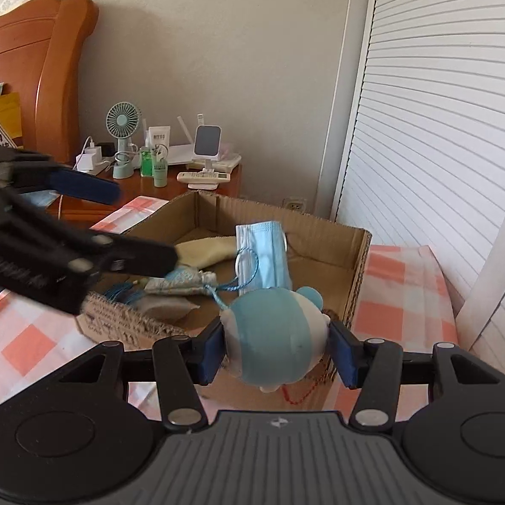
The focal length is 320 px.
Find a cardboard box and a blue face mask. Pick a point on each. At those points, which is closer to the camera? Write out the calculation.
Cardboard box: pixel (326, 252), depth: about 42.2 cm
Blue face mask: pixel (264, 237), depth: about 34.3 cm
Depths: 34.3 < 42.2
Closer: blue face mask
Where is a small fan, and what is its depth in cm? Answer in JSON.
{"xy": [123, 118], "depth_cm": 73.0}
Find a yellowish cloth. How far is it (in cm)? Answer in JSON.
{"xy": [203, 252], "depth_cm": 38.0}
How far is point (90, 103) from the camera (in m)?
0.836
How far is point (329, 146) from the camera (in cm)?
100.6
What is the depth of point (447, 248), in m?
0.465
